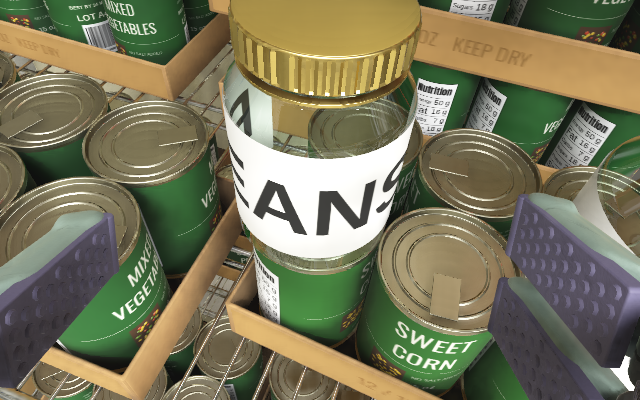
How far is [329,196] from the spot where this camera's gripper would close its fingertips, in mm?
58

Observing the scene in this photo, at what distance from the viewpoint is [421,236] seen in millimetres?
256

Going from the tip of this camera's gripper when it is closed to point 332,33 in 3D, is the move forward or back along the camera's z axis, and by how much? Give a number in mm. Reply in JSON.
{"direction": "forward", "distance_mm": 22}

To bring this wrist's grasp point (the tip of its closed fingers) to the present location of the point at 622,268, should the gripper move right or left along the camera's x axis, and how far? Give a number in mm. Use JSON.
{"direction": "right", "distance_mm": 61}

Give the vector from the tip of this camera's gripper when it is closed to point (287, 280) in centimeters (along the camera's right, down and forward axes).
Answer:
(-1.5, 2.6, 12.0)

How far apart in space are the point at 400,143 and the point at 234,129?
0.065 metres

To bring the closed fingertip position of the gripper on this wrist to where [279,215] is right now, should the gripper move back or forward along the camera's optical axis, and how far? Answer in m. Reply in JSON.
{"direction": "forward", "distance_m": 0.069}

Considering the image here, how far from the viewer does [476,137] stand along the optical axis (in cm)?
31.1

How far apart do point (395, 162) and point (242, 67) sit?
71 millimetres

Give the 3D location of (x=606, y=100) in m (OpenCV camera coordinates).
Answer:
(0.203, -0.070, 0.329)

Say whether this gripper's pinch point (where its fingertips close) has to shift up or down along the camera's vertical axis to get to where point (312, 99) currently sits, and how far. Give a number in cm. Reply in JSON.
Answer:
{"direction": "up", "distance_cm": 5.1}

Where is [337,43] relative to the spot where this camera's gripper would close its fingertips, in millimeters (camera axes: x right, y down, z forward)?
(8, -67, 18)

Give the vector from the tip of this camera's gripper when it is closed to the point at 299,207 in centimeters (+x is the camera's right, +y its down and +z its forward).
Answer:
(-0.6, -1.4, 6.0)

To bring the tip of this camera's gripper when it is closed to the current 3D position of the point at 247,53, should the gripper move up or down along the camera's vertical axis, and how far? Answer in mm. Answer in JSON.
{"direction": "up", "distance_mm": 65}

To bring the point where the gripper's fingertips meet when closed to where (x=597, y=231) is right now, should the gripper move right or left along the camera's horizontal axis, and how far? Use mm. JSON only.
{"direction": "right", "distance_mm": 65}

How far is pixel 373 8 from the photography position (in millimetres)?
163

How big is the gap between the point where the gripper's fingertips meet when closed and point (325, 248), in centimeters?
8.3

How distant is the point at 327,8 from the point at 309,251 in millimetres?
104

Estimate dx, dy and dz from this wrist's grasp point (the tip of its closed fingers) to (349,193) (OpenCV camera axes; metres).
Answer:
(0.014, -0.019, 0.056)

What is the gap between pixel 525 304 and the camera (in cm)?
12.3
